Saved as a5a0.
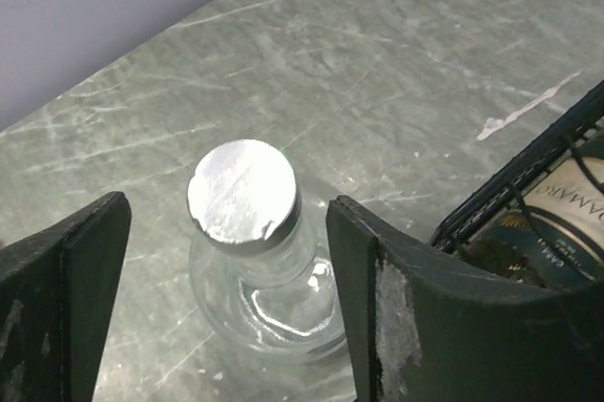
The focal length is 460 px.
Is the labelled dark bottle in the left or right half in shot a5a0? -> Right
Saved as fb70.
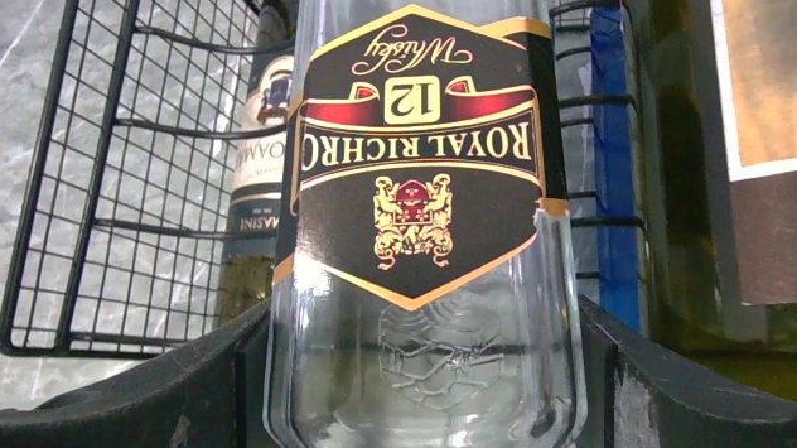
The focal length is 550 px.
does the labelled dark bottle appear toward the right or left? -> Left
